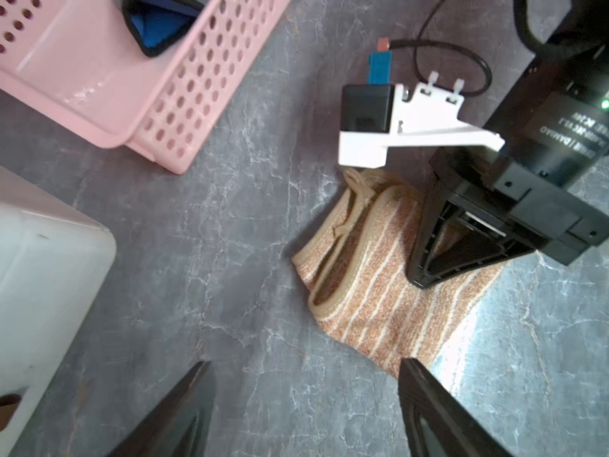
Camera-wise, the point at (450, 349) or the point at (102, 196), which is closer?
The point at (450, 349).
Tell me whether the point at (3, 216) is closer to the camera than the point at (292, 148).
Yes.
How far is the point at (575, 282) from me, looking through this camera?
Approx. 20.5cm.
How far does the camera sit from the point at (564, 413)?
Approx. 19.0cm.
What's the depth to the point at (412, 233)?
Approx. 20.3cm.
